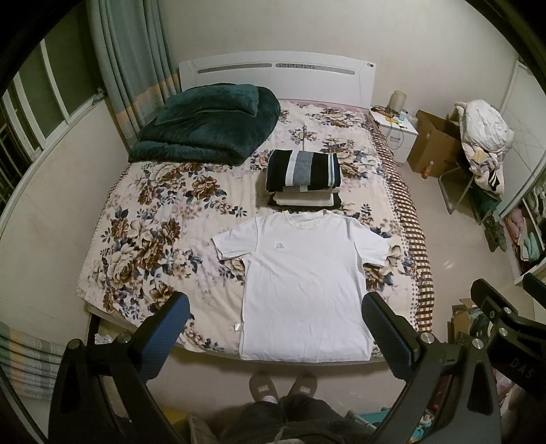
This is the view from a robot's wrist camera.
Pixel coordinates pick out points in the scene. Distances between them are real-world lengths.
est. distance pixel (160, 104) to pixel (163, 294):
181 cm
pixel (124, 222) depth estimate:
93 cm
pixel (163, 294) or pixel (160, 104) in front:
pixel (163, 294)
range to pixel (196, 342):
66 cm
